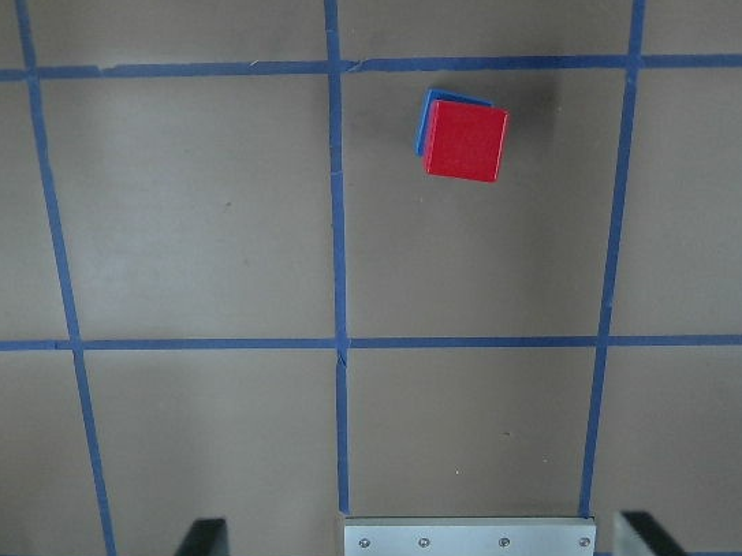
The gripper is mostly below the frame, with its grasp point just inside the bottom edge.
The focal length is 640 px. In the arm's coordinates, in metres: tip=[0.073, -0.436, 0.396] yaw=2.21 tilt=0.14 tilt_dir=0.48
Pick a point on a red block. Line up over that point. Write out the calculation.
Red block: at (466, 133)
Where the gripper would land: (394, 253)
Error right in the picture ≈ 0.048 m
Error up in the picture ≈ 0.099 m
Picture right, in the arm's axes = (cos(yaw), sin(yaw)) = (cos(2.21), sin(2.21)) = (-0.597, 0.803)
Picture up, in the arm's axes = (-sin(yaw), cos(yaw)) = (-0.803, -0.597)
Move = error right × picture right + error up × picture up = 0.048 × (-0.597, 0.803) + 0.099 × (-0.803, -0.597) = (-0.108, -0.021) m
New position = tip + move = (0.073, -0.436) + (-0.108, -0.021) = (-0.035, -0.457) m
Length of the move = √((-0.108)² + (-0.021)²) = 0.110 m
Lined up to begin with (within 0.02 m)? 0.110 ≥ 0.02, so no
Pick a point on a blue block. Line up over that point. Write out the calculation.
Blue block: at (436, 94)
Where the gripper would land: (394, 253)
Error right in the picture ≈ 0.032 m
Error up in the picture ≈ 0.127 m
Picture right, in the arm's axes = (cos(yaw), sin(yaw)) = (cos(2.21), sin(2.21)) = (-0.597, 0.803)
Picture up, in the arm's axes = (-sin(yaw), cos(yaw)) = (-0.803, -0.597)
Move = error right × picture right + error up × picture up = 0.032 × (-0.597, 0.803) + 0.127 × (-0.803, -0.597) = (-0.121, -0.050) m
New position = tip + move = (0.073, -0.436) + (-0.121, -0.050) = (-0.048, -0.486) m
Length of the move = √((-0.121)² + (-0.050)²) = 0.131 m
Lined up to begin with (within 0.02 m)? 0.131 ≥ 0.02, so no
